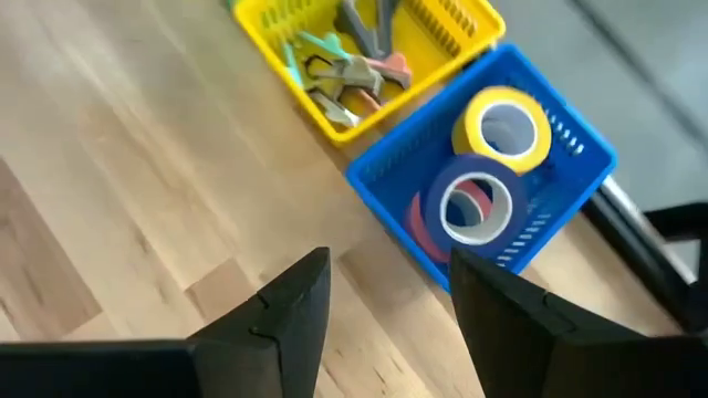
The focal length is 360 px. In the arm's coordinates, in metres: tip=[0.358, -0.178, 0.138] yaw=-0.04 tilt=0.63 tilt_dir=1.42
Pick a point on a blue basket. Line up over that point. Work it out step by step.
Blue basket: at (386, 176)
Where the gripper would land: (359, 280)
Offset right in the image ≈ 0.020 m
Offset up in the image ≈ 0.077 m
Image right, in the arm's axes = (cos(yaw), sin(yaw)) = (cos(-0.04), sin(-0.04)) = (0.999, -0.040)
Image up, in the arm's axes = (-sin(yaw), cos(yaw)) = (0.040, 0.999)
Move = offset right · image right + offset up · image up = 0.020 · (0.999, -0.040) + 0.077 · (0.040, 0.999) = (0.023, 0.076) m
Target = tip + move = (0.358, -0.178) + (0.023, 0.076) = (0.381, -0.102) m
Distance to move = √(0.023² + 0.076²) = 0.079 m
Already lined up (within 0.02 m)? 0.079 ≥ 0.02, so no
